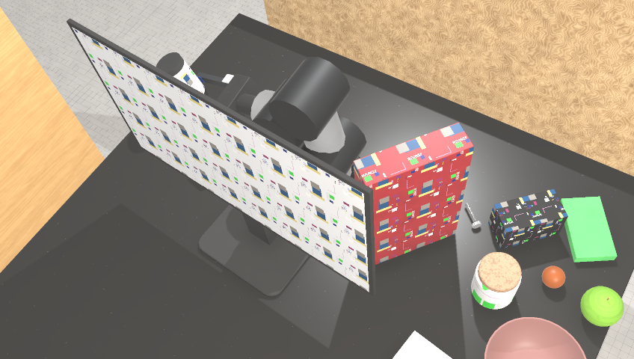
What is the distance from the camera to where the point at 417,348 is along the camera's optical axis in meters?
1.095

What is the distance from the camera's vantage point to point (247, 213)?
1204 millimetres

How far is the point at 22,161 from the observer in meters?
1.615

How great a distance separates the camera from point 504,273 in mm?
1146

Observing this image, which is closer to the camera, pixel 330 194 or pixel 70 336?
pixel 330 194

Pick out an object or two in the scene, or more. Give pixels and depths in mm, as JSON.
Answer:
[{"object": "monitor", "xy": [243, 177], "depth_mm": 1061}, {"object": "jar", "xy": [496, 280], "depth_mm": 1141}, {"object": "box", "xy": [527, 218], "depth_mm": 1219}]

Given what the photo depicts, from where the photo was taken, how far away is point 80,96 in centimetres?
260.5

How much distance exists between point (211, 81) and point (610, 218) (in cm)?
90.1

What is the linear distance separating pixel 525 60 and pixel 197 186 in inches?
31.11

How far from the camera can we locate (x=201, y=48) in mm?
2682

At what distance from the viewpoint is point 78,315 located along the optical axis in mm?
1284

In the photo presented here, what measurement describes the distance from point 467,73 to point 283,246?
2.110ft

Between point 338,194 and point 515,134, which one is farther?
point 515,134

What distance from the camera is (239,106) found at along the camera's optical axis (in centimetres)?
132.0

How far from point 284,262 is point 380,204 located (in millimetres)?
307

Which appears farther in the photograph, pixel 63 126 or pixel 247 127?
pixel 63 126

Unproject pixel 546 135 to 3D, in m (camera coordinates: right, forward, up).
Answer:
(0.571, 1.569, 0.109)

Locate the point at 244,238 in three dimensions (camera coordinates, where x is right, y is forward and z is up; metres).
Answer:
(-0.154, 1.329, -0.126)
